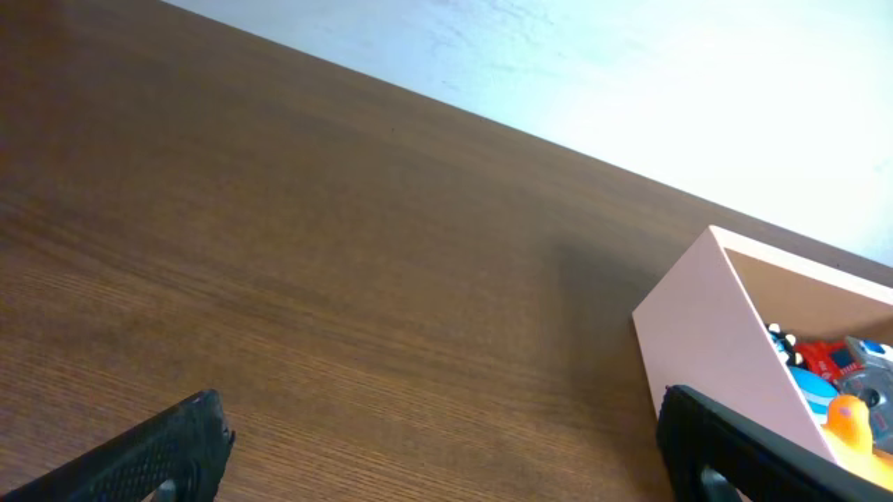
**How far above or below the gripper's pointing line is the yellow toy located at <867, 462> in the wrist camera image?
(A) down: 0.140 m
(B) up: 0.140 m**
(A)

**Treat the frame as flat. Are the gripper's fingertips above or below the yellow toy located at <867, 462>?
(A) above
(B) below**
(A)

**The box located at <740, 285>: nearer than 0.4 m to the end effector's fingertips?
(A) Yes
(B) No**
(A)

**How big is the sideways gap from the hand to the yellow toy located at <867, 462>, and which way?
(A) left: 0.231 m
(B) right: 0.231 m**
(B)

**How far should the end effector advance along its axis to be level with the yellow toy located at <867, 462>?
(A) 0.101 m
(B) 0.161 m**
(A)

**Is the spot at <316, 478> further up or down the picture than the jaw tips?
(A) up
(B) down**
(B)

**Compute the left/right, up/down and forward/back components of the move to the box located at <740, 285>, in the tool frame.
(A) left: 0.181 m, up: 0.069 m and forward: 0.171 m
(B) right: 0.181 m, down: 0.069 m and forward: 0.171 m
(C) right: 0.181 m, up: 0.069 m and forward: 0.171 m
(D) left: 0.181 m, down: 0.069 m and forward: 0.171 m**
(B)

